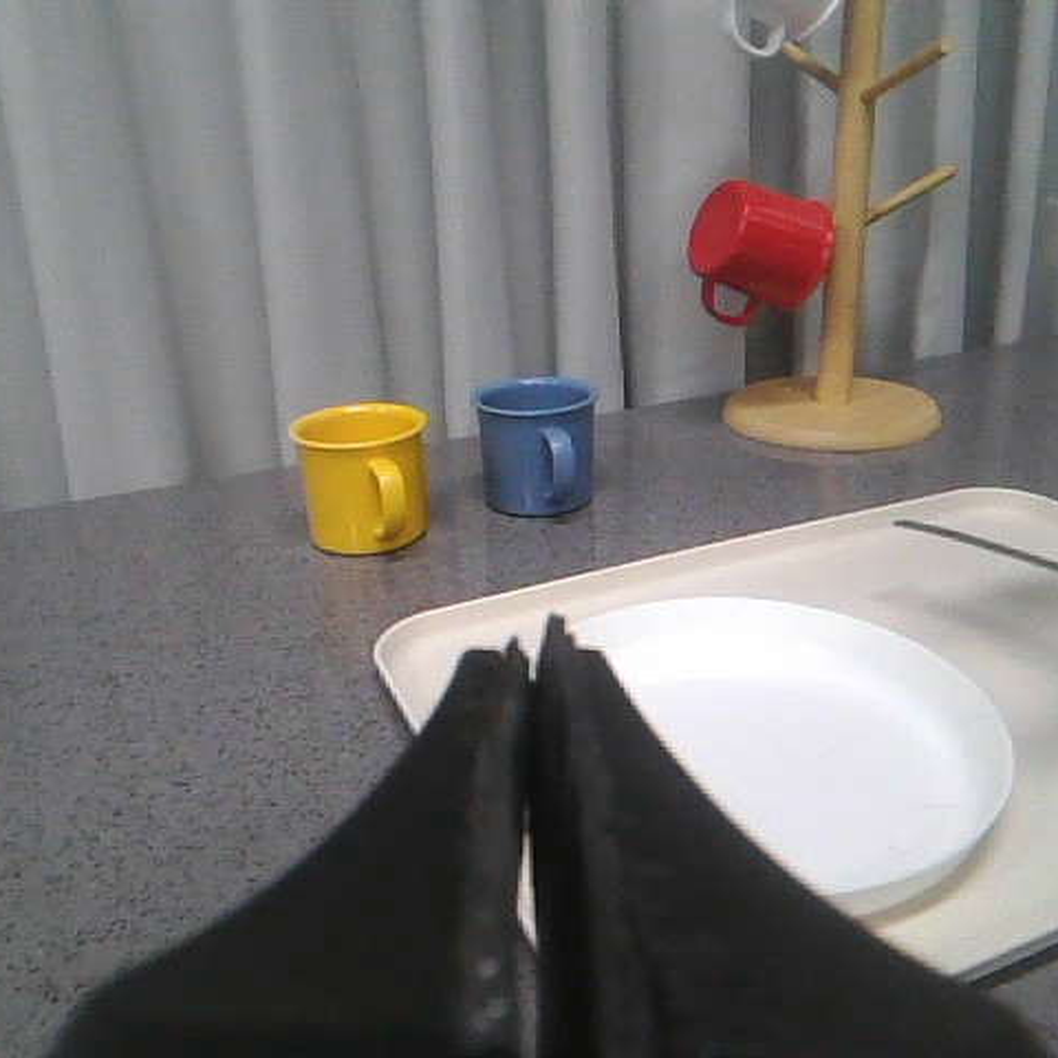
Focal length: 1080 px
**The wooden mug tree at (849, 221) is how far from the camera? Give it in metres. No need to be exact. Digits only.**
0.74

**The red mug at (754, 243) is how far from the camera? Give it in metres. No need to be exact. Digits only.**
0.69

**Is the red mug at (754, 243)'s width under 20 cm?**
yes

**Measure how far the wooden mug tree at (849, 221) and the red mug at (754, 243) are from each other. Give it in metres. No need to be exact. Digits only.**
0.09

